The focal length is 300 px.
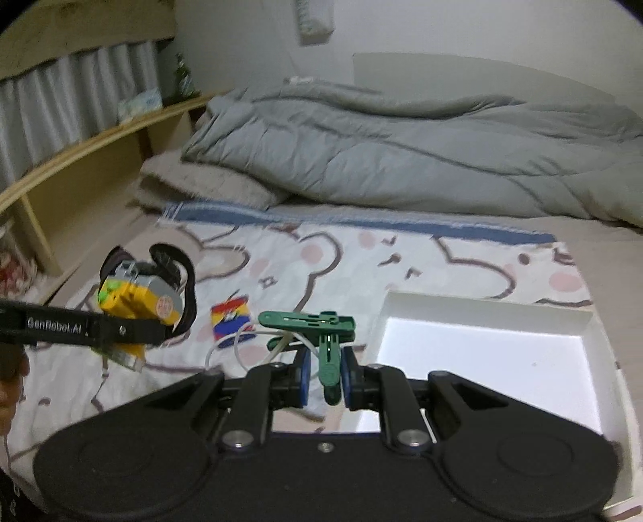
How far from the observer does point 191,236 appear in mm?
649

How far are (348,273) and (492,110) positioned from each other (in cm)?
81.7

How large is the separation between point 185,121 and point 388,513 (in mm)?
1236

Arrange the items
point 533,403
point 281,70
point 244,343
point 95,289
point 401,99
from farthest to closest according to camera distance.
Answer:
point 281,70, point 401,99, point 95,289, point 244,343, point 533,403

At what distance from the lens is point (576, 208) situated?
1.858 ft

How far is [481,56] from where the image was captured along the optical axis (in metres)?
0.791

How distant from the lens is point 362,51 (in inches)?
36.38

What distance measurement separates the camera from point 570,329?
319mm

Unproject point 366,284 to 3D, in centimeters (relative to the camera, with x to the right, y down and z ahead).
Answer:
(6.3, 1.0, 47.8)

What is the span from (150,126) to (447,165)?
45.17 inches

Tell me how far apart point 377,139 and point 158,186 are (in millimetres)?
657

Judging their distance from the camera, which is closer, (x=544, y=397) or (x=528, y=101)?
(x=544, y=397)

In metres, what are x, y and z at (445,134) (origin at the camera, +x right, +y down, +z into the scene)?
(0.311, -0.380, 0.681)

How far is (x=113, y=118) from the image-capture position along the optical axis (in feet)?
2.787

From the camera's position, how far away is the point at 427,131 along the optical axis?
704 millimetres

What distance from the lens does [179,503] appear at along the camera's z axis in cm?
3.4

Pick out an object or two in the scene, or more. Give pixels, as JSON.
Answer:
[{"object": "looped white cord", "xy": [284, 345]}, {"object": "wooden shelf", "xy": [80, 149]}]

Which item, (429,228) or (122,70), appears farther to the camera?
(122,70)
